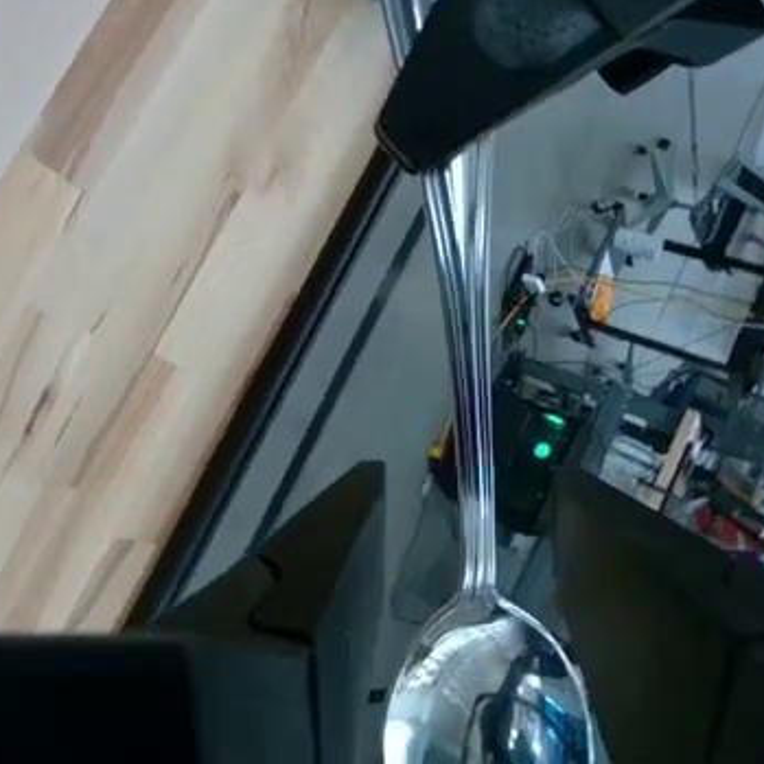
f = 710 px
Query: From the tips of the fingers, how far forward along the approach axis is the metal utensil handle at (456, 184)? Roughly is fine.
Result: about 2 cm
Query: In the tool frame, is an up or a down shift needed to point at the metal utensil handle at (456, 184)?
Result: up
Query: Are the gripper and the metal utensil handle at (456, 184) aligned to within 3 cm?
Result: no
